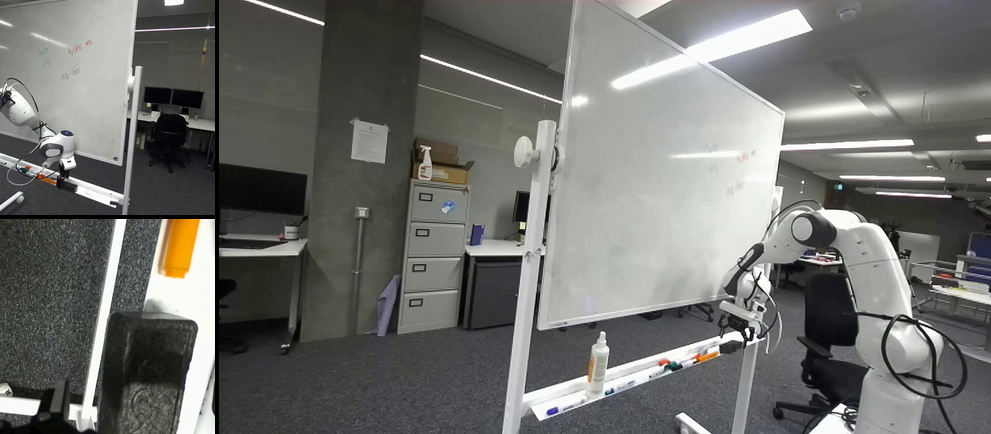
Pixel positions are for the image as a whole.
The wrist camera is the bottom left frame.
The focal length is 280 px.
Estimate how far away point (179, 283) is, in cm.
19.7
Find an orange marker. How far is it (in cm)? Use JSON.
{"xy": [181, 246], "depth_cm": 17.9}
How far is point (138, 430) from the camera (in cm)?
17.7
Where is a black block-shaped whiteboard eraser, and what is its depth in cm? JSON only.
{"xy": [150, 372], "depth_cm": 16.9}
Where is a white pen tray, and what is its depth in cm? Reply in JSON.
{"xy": [206, 318], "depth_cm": 20.6}
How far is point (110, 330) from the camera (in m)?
0.169
